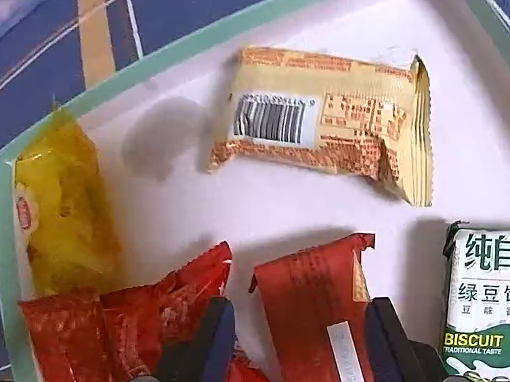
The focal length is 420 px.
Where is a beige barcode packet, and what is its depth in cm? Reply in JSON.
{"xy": [321, 128], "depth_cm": 15.9}
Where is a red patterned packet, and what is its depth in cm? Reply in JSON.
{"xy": [64, 345], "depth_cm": 17.1}
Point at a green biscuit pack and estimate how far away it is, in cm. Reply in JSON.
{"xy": [497, 304], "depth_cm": 13.7}
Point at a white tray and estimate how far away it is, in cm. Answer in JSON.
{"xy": [287, 209], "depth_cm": 19.3}
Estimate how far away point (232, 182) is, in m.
0.203
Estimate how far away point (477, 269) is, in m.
0.142
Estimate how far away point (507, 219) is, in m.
0.167
